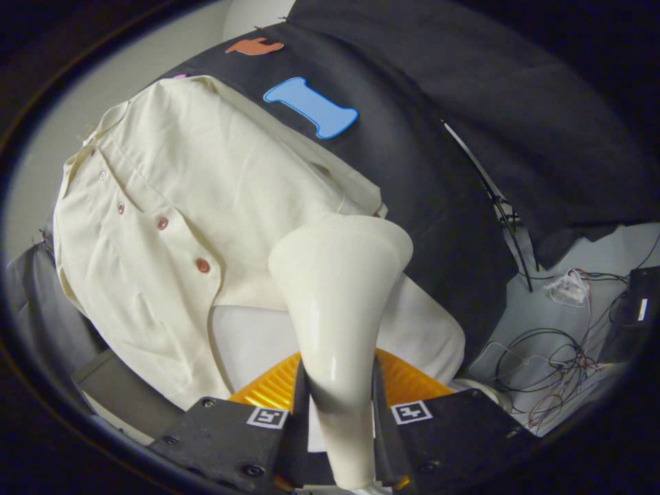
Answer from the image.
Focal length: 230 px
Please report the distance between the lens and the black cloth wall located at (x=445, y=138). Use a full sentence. From the lens, the black cloth wall located at (x=445, y=138) is about 46.5 centimeters away.
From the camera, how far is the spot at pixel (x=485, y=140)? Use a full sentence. The picture puts the spot at pixel (x=485, y=140) at a depth of 44.2 centimeters.
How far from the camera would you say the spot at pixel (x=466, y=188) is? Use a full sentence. In this image, the depth of the spot at pixel (x=466, y=188) is roughly 49.4 centimeters.
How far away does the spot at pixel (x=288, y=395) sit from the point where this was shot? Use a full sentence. Along the camera's viewing axis, the spot at pixel (x=288, y=395) is 8.0 centimeters out.
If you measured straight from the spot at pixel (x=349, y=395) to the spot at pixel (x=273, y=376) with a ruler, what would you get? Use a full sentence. The distance separating the spot at pixel (x=349, y=395) and the spot at pixel (x=273, y=376) is roughly 4.1 centimeters.
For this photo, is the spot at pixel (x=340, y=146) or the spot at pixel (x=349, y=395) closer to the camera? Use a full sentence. Between the spot at pixel (x=340, y=146) and the spot at pixel (x=349, y=395), the one that comes first in depth is the spot at pixel (x=349, y=395).
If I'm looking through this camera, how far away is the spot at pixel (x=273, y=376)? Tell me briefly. The depth of the spot at pixel (x=273, y=376) is 9.7 centimeters.
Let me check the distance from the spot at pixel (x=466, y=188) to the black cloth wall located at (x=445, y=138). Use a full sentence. The distance separating the spot at pixel (x=466, y=188) and the black cloth wall located at (x=445, y=138) is roughly 16.1 centimeters.
